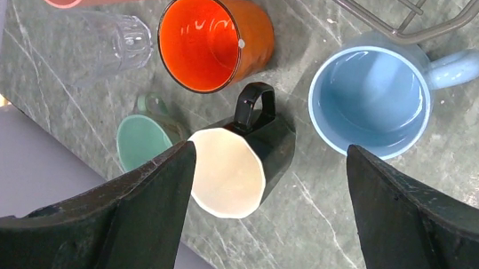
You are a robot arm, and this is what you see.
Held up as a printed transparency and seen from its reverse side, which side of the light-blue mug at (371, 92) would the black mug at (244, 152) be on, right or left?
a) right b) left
a
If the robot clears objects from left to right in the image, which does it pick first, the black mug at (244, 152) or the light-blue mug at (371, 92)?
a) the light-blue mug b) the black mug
b
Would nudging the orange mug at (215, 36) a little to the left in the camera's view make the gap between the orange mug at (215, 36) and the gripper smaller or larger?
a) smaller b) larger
b
